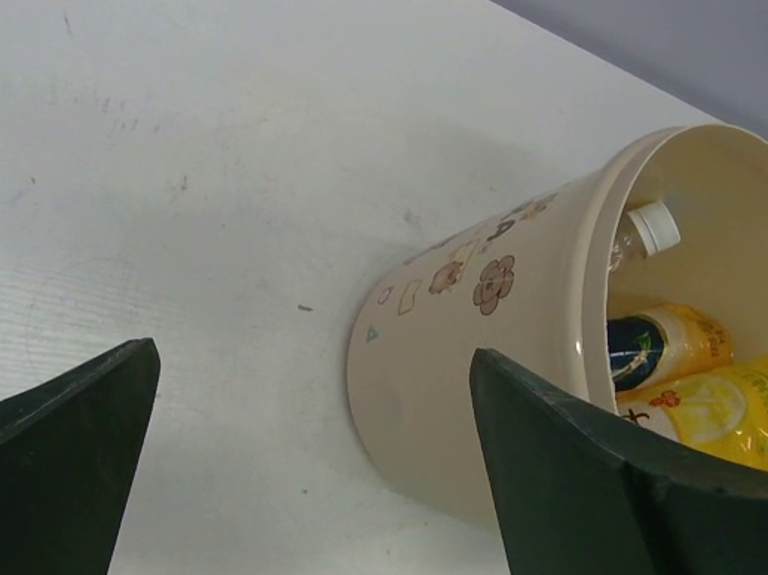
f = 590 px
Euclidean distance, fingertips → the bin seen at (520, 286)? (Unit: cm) Looks like 15.8 centimetres.
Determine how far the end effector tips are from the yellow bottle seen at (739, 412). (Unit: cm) Roughly 27.7 centimetres.
